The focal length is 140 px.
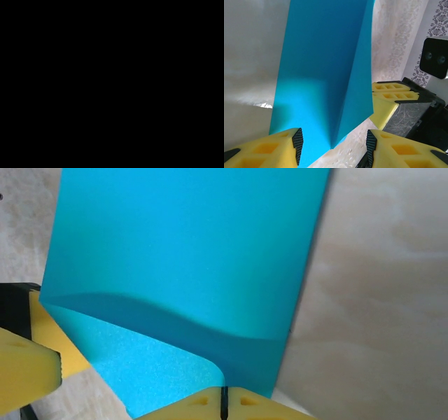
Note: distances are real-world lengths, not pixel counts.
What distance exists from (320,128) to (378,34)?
0.157m

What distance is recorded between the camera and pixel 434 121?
0.150 metres

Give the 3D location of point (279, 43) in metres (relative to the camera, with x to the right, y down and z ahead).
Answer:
(-0.030, -0.023, 0.076)

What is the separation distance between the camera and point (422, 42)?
64.4 centimetres

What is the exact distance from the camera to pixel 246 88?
2.71 inches

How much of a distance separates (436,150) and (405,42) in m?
0.426

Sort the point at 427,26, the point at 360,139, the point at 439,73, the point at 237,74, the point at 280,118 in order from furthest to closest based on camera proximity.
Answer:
1. the point at 427,26
2. the point at 360,139
3. the point at 439,73
4. the point at 280,118
5. the point at 237,74

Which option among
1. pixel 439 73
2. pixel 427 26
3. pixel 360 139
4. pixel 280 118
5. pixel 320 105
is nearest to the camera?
pixel 280 118

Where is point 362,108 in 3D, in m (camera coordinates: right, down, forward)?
(0.030, 0.025, 0.145)

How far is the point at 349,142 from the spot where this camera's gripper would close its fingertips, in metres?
0.177

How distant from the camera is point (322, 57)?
0.111m

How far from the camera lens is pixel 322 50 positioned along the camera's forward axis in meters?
0.108

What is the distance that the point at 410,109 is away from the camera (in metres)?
0.135

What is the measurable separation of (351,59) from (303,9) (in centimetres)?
8.1

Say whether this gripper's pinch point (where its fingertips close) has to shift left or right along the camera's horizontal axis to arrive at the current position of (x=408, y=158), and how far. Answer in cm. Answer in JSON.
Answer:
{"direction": "right", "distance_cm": 3.2}

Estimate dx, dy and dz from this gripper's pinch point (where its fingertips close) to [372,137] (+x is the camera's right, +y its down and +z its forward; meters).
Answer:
(0.023, -0.003, -0.011)

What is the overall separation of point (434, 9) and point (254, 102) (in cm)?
81.3

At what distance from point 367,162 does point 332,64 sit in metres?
0.460

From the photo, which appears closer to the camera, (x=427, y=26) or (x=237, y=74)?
(x=237, y=74)

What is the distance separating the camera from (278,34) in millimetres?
74

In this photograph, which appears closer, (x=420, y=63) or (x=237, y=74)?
(x=237, y=74)

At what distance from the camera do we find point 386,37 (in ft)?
0.786

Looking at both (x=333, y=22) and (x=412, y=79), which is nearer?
(x=333, y=22)

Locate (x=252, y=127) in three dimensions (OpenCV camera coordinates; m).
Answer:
(-0.047, 0.024, 0.078)

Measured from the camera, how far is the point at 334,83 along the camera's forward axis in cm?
13.9

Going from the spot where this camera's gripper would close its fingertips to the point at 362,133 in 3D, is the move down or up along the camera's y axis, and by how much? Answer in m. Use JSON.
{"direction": "down", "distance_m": 0.079}
